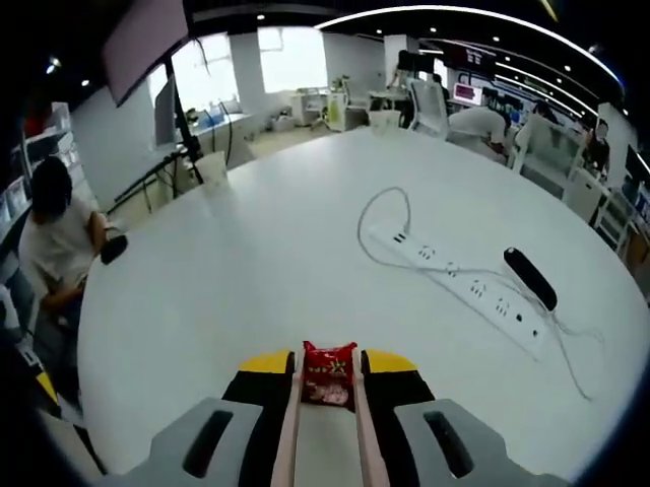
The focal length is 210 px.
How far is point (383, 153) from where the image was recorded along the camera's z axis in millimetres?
525

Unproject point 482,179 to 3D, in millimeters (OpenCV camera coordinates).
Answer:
(390, -184, 420)

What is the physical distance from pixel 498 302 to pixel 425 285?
0.102 meters

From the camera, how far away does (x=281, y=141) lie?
10.878 feet

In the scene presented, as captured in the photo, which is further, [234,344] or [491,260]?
[491,260]

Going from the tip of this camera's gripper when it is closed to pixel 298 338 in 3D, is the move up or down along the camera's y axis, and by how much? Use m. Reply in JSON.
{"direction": "down", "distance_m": 0.029}

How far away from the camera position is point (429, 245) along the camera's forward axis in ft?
0.892

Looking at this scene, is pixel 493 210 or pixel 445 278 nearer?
pixel 445 278

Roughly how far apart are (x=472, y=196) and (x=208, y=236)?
1.663 ft

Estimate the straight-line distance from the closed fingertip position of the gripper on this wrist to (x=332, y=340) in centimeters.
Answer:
7.2

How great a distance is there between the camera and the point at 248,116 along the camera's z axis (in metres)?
1.706

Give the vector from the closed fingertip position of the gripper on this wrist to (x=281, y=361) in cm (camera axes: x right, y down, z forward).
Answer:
(-3.3, -0.4, -3.9)

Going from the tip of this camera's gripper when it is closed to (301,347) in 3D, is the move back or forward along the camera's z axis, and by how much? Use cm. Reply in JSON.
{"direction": "forward", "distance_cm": 6.2}

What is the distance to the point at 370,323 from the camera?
0.203m

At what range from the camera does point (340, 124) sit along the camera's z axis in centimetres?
324.1

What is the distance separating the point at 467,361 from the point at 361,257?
0.176 m

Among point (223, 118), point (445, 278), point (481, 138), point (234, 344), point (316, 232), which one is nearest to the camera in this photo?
point (234, 344)

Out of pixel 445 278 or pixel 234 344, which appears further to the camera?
pixel 445 278

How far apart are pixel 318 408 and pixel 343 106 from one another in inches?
148.28

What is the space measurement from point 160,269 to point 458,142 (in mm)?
1778

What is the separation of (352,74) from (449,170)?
570.2 cm

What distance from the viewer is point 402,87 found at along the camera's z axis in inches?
111.94

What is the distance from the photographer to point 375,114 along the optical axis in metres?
0.642

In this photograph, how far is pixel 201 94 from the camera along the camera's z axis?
279.2 centimetres

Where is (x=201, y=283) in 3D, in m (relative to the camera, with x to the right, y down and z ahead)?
(-0.171, 0.043, 0.252)

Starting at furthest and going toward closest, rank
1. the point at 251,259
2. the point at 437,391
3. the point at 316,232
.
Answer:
the point at 316,232, the point at 251,259, the point at 437,391

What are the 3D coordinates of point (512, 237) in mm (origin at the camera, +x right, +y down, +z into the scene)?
(314, -23, 268)
